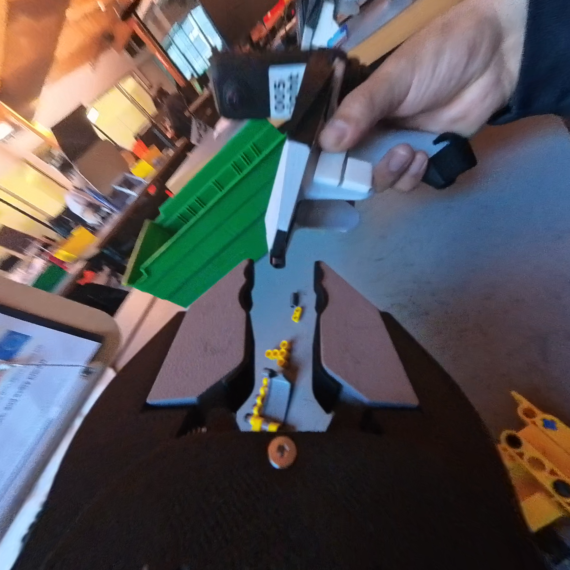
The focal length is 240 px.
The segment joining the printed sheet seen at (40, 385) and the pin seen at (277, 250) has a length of 33.2 centimetres.
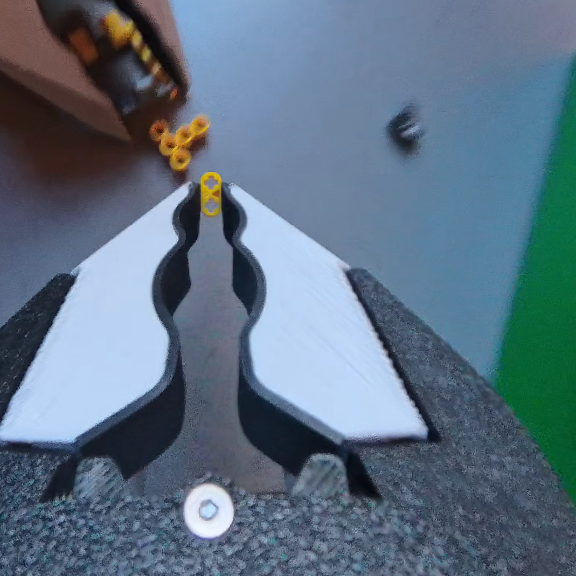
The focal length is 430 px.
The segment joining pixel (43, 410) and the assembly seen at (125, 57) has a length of 17.1 centimetres.
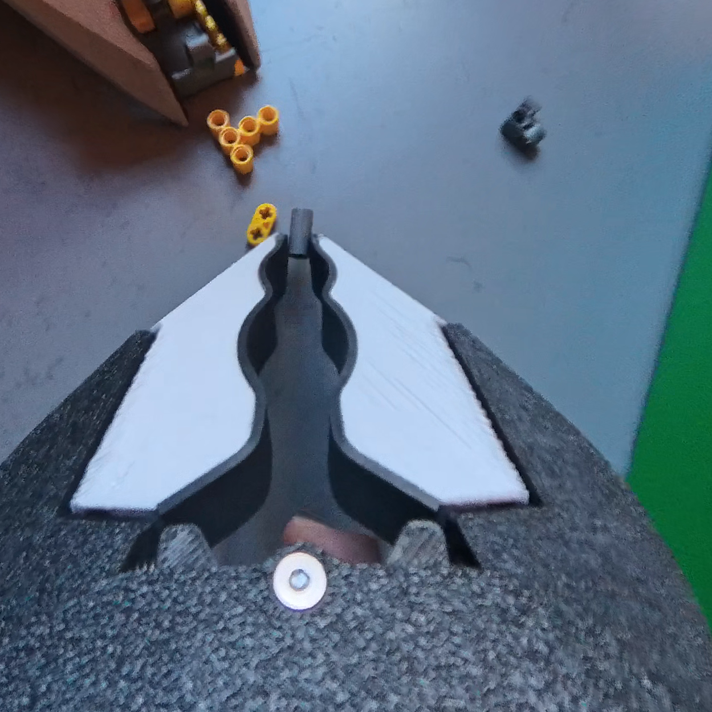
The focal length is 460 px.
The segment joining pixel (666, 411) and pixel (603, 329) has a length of 3.1 centimetres.
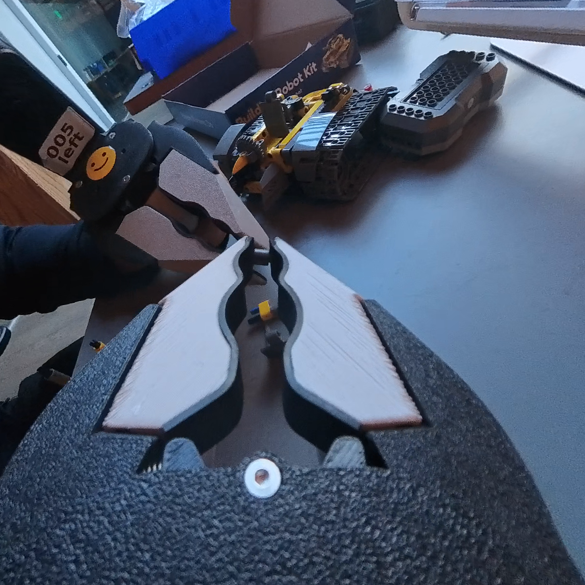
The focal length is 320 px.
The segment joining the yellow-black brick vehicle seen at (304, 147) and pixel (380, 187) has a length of 7.6 centimetres.
